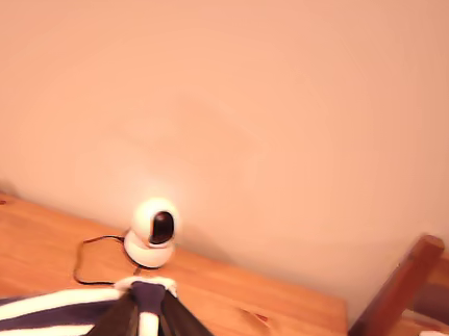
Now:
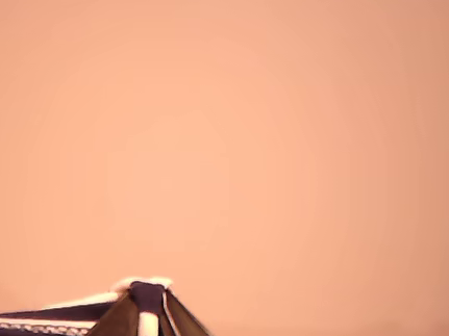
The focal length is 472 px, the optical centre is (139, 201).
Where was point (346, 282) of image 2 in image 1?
[408, 177]
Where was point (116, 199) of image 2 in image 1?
[223, 82]
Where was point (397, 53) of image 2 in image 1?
out of view
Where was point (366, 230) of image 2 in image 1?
[439, 138]
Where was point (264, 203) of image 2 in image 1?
[353, 102]
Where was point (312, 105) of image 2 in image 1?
[421, 22]
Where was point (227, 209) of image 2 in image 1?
[319, 103]
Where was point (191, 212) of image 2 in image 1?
[286, 102]
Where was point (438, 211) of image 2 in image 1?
out of view
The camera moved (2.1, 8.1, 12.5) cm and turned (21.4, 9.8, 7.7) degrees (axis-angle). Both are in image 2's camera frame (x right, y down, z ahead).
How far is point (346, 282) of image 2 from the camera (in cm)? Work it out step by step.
Same point in image 1: (408, 177)
Lens distortion: small
Corrected for the turn = (408, 177) rotated by (-21.4, -9.8, -7.7) degrees = (323, 323)
Shift in y = 323 − 282 = 41 px
Pixels from centre = 323 − 201 = 122 px
Depth = (focal length × move down − pixels from centre × move ahead) ÷ shift = (472 × 8.1 − 122 × 12.5) ÷ 41 = (3823.2 − 1525) ÷ 41 = 2298.2 ÷ 41 = 56.1 cm
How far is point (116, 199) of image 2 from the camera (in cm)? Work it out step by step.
Same point in image 1: (223, 82)
Lens distortion: small
Corrected for the turn = (223, 82) rotated by (-21.4, -9.8, -7.7) degrees = (135, 257)
Shift in y = 257 − 199 = 58 px
Pixels from centre = 257 − 201 = 56 px
Depth = (focal length × move down − pixels from centre × move ahead) ÷ shift = (472 × 8.1 − 56 × 12.5) ÷ 58 = (3823.2 − 700) ÷ 58 = 3123.2 ÷ 58 = 53.8 cm
